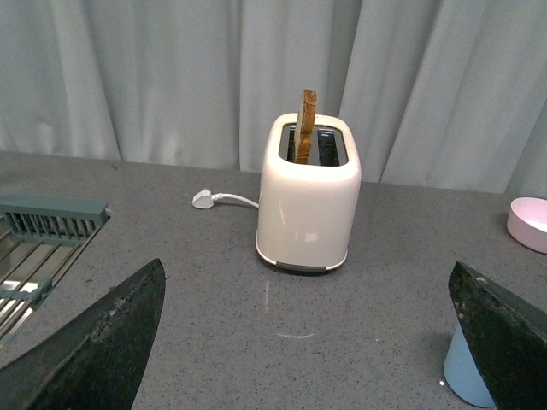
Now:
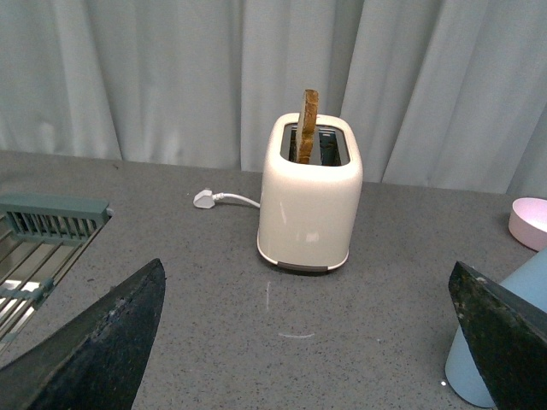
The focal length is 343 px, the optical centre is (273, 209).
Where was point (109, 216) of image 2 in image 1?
[108, 217]
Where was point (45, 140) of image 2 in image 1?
[44, 141]
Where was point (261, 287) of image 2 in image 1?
[260, 287]
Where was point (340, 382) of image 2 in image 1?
[339, 382]
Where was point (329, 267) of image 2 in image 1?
[328, 267]
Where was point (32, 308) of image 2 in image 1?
[30, 309]
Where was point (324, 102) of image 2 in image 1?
[322, 103]
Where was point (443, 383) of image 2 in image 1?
[441, 383]
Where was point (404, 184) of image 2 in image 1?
[403, 183]
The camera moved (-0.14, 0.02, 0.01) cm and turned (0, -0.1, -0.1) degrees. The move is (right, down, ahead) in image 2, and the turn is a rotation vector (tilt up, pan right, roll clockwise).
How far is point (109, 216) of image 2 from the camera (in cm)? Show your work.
Same point in image 1: (108, 217)
Lens distortion: small
With the camera's turn undone = (108, 217) rotated by (0, 0.1, 0.1) degrees = (109, 217)
Disparity in y = 217 - 216 = 1 px, too small to triangulate
Depth by eye ≈ 60.6 cm
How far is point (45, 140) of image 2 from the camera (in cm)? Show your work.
Same point in image 1: (44, 141)
Lens distortion: small
With the camera's turn undone = (44, 141) rotated by (0, 0.1, 0.1) degrees = (45, 141)
Disparity in y = 141 - 140 = 1 px, too small to triangulate
Depth by eye ≈ 75.6 cm
